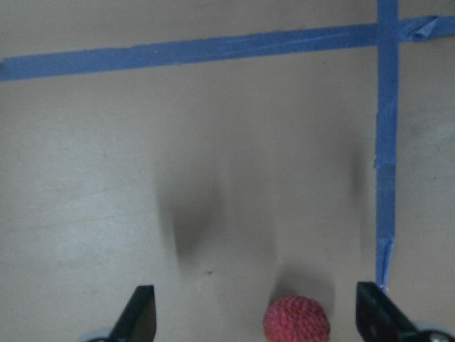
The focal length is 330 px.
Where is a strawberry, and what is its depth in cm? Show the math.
Location: (296, 318)
Endpoints: (264, 318), (326, 318)
Span in the image = 326 - 264 = 62 px
Physical span: about 3.0 cm
Depth = focal length * physical span / span in the image = 330 * 3.0 / 62 = 16.0 cm
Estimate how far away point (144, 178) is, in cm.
15.9
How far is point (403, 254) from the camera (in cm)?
17.5
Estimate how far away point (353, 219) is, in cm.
16.9
